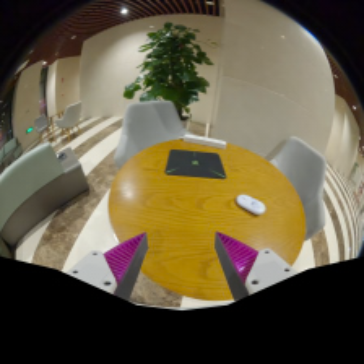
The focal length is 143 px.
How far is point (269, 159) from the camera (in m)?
1.239
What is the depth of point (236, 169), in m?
0.610
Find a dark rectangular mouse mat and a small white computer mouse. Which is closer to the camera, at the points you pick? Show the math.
Dark rectangular mouse mat: at (197, 163), depth ≈ 62.1 cm
Small white computer mouse: at (250, 204), depth ≈ 42.4 cm
Depths: 42.4 < 62.1
Closer: small white computer mouse
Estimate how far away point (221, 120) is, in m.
1.103
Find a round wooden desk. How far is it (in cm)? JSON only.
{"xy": [163, 204], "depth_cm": 43.4}
